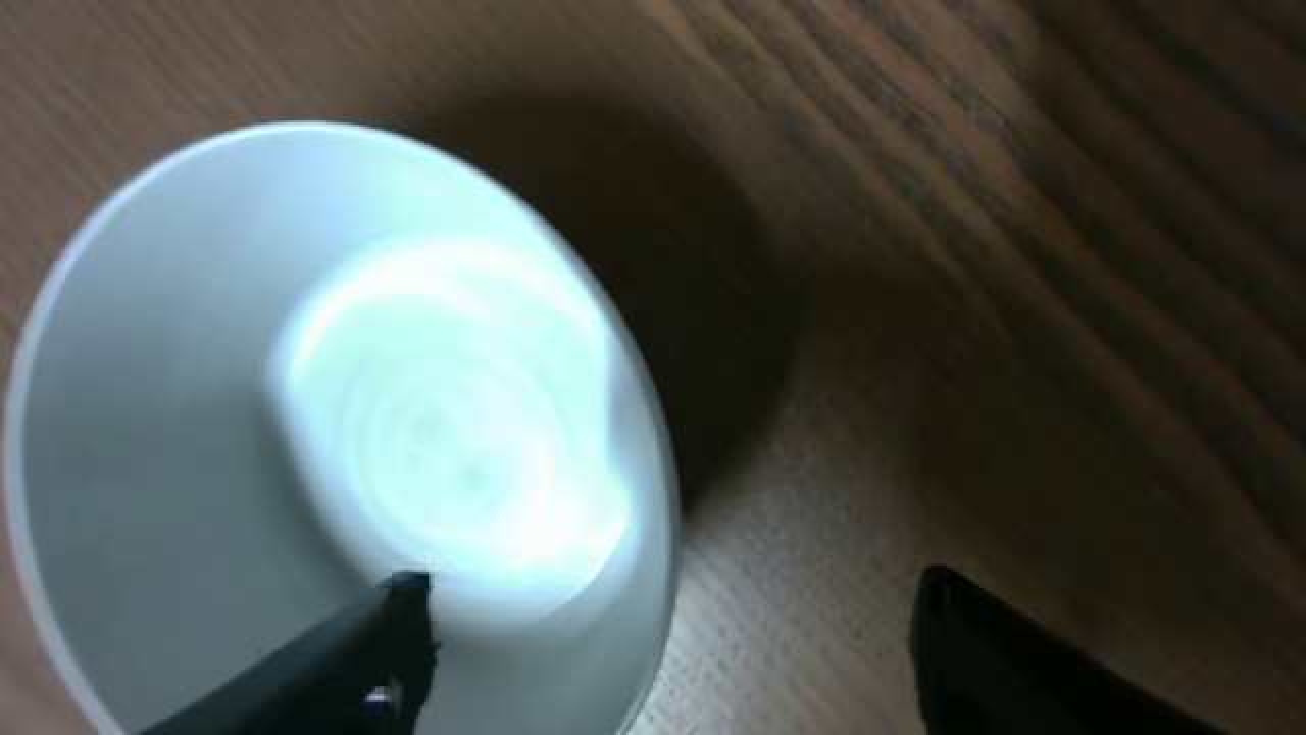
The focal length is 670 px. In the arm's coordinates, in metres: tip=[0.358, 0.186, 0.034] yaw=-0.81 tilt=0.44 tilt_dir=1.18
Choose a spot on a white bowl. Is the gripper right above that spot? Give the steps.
White bowl: pixel (347, 429)
Spot straight below the gripper: (693, 519)
Error right in the picture ≈ -0.077 m
Error up in the picture ≈ 0.017 m
Picture right, in the arm's axes = (cos(yaw), sin(yaw)) = (cos(-0.81), sin(-0.81)) = (0.689, -0.724)
Picture up, in the arm's axes = (-sin(yaw), cos(yaw)) = (0.724, 0.689)
Move = error right × picture right + error up × picture up = -0.077 × (0.689, -0.724) + 0.017 × (0.724, 0.689) = (-0.041, 0.067) m
Goal = tip + move = (0.358, 0.186) + (-0.041, 0.067) = (0.317, 0.253) m
Length of the move = √((-0.041)² + 0.067²) = 0.079 m
Lined up (within 0.02 m)? 0.079 ≥ 0.02, so no
